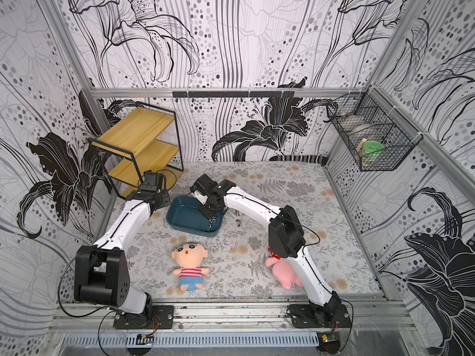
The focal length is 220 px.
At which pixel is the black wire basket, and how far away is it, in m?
(378, 138), 0.828 m
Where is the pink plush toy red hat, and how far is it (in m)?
(283, 270), 0.781 m
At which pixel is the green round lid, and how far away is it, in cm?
(369, 146), 81.4 cm
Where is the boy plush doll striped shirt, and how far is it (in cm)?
(189, 256), 81.6 cm
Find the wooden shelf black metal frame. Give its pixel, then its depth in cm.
(137, 143), 82.7 cm
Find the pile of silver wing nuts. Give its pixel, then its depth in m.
(212, 221), 0.987 m
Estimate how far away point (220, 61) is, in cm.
86.0
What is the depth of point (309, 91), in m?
0.95
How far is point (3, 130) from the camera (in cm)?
56.6
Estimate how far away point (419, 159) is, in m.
0.72
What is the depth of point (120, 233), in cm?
49.4
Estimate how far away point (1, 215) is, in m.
0.57
